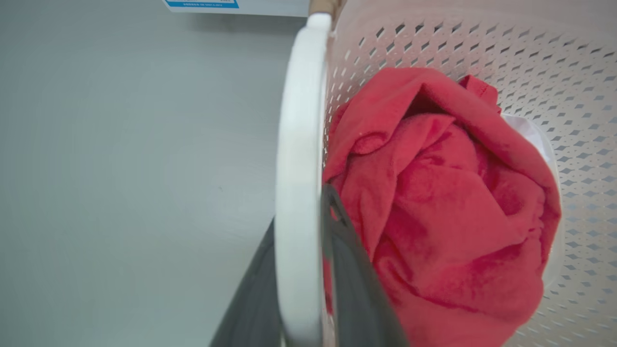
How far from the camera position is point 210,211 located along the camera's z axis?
24.3cm

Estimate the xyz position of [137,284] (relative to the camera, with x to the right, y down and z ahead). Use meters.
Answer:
(-0.175, 0.101, 0.231)

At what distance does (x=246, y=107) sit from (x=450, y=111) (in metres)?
0.195

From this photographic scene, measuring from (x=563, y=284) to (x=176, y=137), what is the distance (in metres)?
0.388

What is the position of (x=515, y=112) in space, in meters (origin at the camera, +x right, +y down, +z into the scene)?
(0.191, -0.067, 0.212)

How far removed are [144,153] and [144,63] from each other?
0.101 meters

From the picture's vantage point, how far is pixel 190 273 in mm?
235

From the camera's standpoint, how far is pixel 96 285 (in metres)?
0.229

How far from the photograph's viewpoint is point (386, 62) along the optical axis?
0.160 meters

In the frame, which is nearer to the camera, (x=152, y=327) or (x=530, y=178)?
(x=530, y=178)

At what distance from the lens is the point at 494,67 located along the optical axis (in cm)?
17.9

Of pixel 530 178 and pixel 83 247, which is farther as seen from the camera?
pixel 83 247

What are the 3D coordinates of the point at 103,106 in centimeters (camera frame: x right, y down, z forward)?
(-22.3, -8.4, 24.5)

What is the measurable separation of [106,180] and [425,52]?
316mm

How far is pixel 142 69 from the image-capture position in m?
0.250

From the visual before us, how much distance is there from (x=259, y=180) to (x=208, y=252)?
90 mm

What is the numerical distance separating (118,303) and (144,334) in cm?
4.1

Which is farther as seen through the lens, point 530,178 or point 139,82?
point 139,82

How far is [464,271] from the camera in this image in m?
0.120

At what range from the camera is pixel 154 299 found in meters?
0.231

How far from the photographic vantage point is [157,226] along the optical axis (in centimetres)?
23.8
